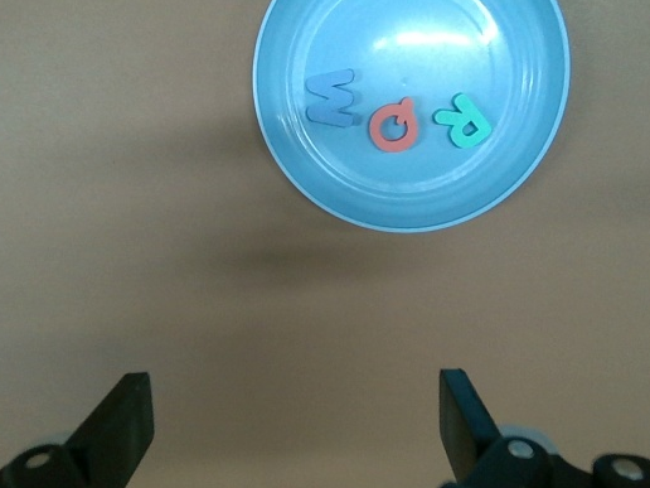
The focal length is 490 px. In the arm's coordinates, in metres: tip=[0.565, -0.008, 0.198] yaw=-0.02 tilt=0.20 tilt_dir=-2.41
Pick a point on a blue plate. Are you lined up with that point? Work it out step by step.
Blue plate: pixel (411, 61)
Going straight down, the gripper lands at: (347, 221)
Error right in the picture ≈ 0.041 m
Error up in the picture ≈ 0.105 m
Picture right, in the arm's axes = (cos(yaw), sin(yaw)) = (cos(-0.02), sin(-0.02)) = (1.000, -0.020)
Picture up, in the arm's axes = (-sin(yaw), cos(yaw)) = (0.020, 1.000)
Move = error right × picture right + error up × picture up = 0.041 × (1.000, -0.020) + 0.105 × (0.020, 1.000) = (0.043, 0.104) m
Target = tip + move = (0.565, -0.008) + (0.043, 0.104) = (0.608, 0.096) m
Distance to move = √(0.043² + 0.104²) = 0.113 m
Lined up (within 0.02 m)? 0.113 ≥ 0.02, so no
